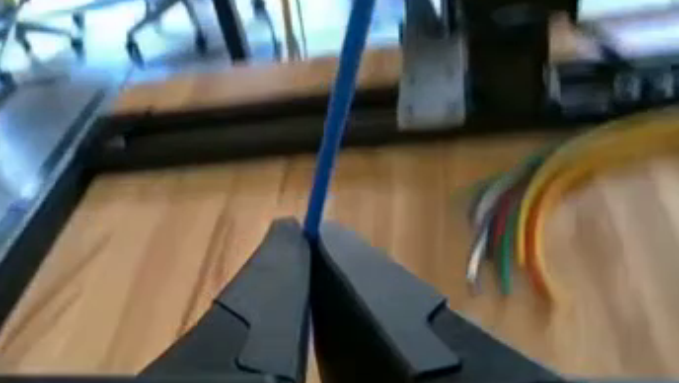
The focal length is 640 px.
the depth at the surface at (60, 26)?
The estimated depth of the surface at (60, 26) from the camera is 331.2 cm.
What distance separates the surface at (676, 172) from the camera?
The surface at (676, 172) appears at a camera distance of 44.5 cm.
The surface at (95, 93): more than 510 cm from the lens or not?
nope
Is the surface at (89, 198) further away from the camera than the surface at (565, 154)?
yep
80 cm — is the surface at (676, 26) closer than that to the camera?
yep
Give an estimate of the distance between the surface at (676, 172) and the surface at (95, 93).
Straight-line distance, the surface at (676, 172) to the surface at (95, 93): 272.1 cm.
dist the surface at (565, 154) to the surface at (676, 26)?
The vector from the surface at (565, 154) to the surface at (676, 26) has a length of 17.2 cm.
